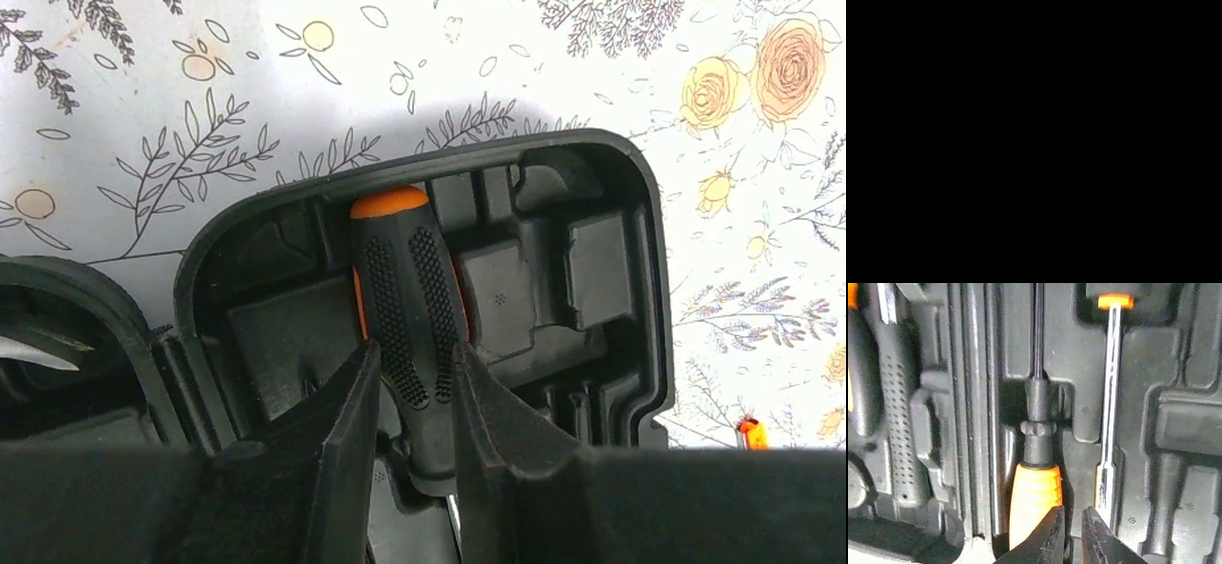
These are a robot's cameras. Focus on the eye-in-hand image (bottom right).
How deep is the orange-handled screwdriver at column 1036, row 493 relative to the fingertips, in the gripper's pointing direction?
0.9 inches.

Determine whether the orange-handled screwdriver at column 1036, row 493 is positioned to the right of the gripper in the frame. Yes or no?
No.

